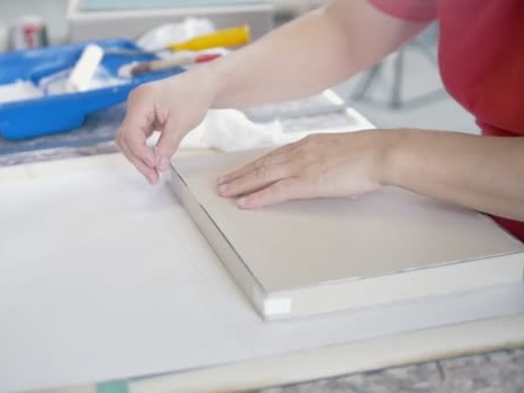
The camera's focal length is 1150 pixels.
As seen in the photo, which lies farther from the camera: the blue plastic paint tray or point (x=241, y=236)? The blue plastic paint tray
Estimate the distance from the camera to the yellow handled tool. In meters, please. 1.9 m
Which is at less depth: the paintbrush at pixel (x=163, y=64) or point (x=411, y=237)? Point (x=411, y=237)
